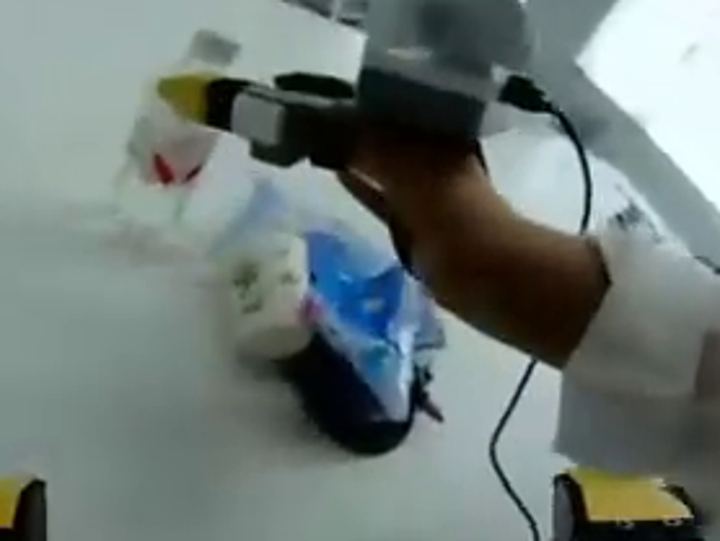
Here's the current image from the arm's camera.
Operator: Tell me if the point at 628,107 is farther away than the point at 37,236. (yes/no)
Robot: Yes
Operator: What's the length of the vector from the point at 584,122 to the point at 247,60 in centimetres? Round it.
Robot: 252
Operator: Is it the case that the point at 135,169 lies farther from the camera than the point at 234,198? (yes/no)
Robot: No
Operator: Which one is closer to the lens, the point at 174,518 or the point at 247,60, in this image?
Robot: point at 174,518
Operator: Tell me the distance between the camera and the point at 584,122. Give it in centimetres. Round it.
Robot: 280
